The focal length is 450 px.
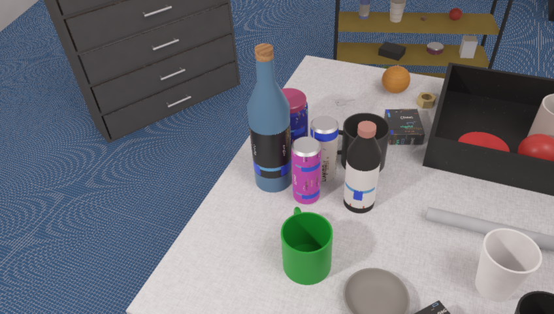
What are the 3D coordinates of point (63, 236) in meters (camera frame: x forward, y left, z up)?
(1.845, 0.878, -0.326)

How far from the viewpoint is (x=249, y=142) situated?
1016 mm

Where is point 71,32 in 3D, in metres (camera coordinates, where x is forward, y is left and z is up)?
(1.866, 0.852, 0.516)

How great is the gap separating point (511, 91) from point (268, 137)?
0.634 metres

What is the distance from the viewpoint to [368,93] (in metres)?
1.134

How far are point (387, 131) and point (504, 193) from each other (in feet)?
0.823

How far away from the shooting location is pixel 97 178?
2.085 meters

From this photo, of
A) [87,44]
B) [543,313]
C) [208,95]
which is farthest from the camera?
[208,95]

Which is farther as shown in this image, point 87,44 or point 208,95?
point 208,95

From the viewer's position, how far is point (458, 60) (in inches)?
91.71

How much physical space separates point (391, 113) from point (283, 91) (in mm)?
266

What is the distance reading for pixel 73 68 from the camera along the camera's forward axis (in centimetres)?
209.0

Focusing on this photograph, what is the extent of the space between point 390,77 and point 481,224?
0.441m

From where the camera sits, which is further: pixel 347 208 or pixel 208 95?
pixel 208 95

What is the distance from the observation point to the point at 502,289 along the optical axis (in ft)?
2.211

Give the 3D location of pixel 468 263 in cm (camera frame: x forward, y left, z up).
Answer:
(75.9, -32.2, -18.0)

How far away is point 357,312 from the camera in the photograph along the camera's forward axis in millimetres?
696

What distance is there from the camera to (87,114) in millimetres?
2465

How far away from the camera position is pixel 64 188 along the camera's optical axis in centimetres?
205.2

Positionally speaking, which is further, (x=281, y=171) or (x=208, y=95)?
(x=208, y=95)

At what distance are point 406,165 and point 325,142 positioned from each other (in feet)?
0.689

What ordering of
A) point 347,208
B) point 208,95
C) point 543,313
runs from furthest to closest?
1. point 208,95
2. point 347,208
3. point 543,313

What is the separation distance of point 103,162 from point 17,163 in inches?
16.99
